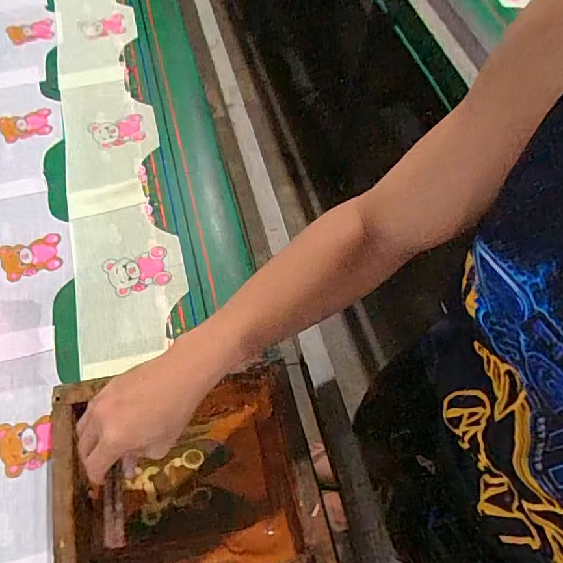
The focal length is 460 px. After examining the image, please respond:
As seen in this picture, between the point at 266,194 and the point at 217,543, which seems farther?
the point at 266,194

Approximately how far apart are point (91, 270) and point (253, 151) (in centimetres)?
31.6

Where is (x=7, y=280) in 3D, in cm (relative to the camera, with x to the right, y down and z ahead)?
(-37.3, -0.1, 59.3)

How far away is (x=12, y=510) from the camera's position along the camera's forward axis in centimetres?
48.0

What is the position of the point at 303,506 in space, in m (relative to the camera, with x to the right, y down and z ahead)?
(0.019, 0.222, 0.469)

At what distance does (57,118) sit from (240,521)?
2.154ft

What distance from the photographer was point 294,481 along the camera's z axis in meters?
0.487

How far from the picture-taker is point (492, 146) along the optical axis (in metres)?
0.313

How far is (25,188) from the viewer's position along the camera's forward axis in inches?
25.72

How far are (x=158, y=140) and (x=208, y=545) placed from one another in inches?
22.20

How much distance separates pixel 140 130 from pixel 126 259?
0.236 metres

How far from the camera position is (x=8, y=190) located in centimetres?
64.9

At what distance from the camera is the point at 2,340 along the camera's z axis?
0.555 m

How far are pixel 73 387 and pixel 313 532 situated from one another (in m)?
0.293

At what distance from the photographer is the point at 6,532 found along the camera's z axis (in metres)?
0.470

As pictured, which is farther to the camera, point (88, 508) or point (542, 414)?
point (88, 508)

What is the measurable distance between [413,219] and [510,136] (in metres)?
0.105

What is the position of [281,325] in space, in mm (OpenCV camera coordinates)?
(-2, 40, 428)

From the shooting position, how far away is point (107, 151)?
27.58 inches

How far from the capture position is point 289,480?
0.494m

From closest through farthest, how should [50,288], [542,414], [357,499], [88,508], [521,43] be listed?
[521,43] → [542,414] → [88,508] → [357,499] → [50,288]

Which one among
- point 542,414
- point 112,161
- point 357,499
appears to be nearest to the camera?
point 542,414
